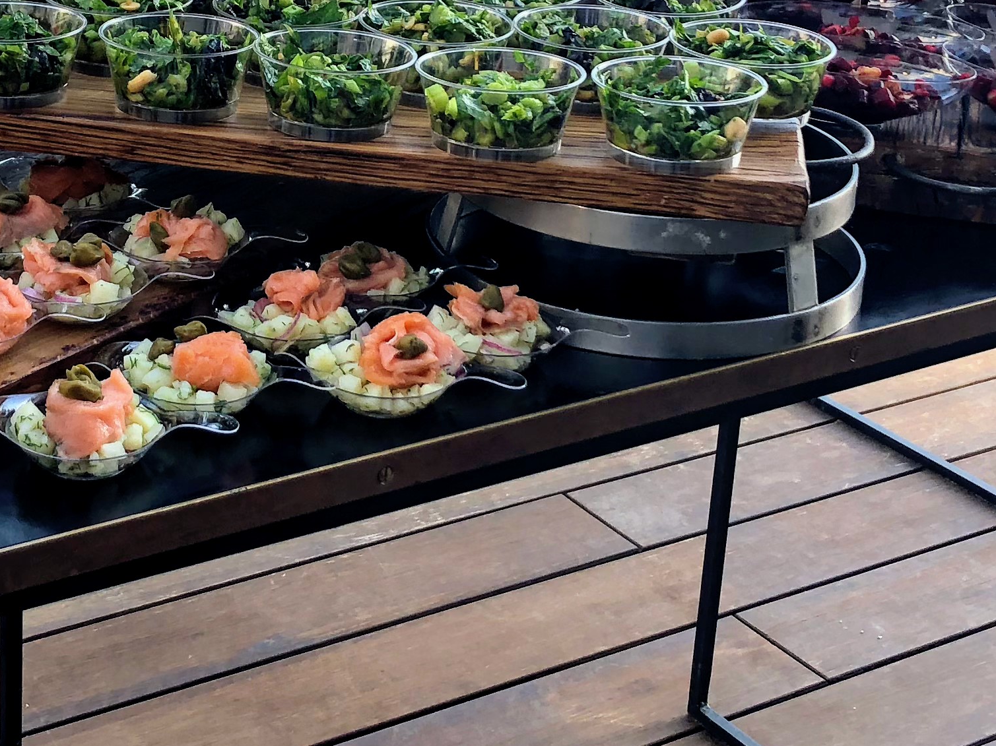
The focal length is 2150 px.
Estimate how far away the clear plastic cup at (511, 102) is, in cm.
115.3
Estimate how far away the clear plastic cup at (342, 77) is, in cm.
118.7
